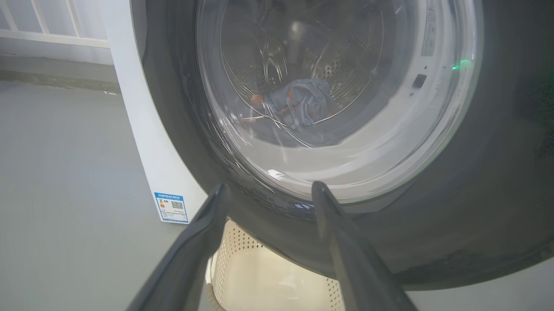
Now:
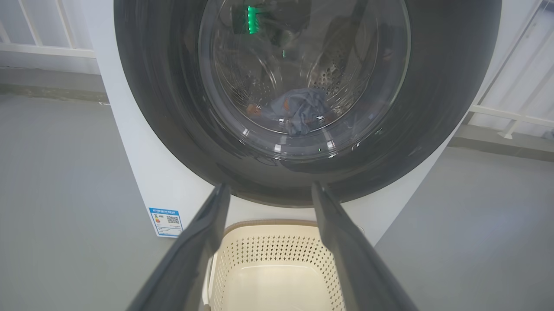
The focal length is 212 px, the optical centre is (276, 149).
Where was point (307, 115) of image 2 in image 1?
[310, 105]
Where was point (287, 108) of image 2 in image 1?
[291, 97]
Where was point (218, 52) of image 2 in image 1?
[225, 41]
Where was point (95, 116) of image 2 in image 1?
[101, 105]
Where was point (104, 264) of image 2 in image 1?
[110, 247]
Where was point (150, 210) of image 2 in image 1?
[156, 194]
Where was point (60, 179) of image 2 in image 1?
[67, 165]
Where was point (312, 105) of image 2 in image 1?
[315, 95]
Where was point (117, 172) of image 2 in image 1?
[122, 159]
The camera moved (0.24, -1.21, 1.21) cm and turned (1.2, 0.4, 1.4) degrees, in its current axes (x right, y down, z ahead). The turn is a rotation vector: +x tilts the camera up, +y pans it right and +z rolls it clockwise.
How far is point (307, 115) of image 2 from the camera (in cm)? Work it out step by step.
Match in image 1: (310, 105)
Lens distortion: small
Corrected for the turn = (310, 105) rotated by (-1.2, -0.4, -1.4) degrees = (307, 109)
Shift in y = 109 − 115 = -6 px, too small to triangulate
Estimated depth ≈ 42.4 cm
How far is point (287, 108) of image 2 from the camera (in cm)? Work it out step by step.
Match in image 1: (291, 97)
Lens distortion: small
Corrected for the turn = (291, 97) rotated by (-1.2, -0.4, -1.4) degrees = (288, 101)
Shift in y = 101 − 108 = -7 px, too small to triangulate
Estimated depth ≈ 41.6 cm
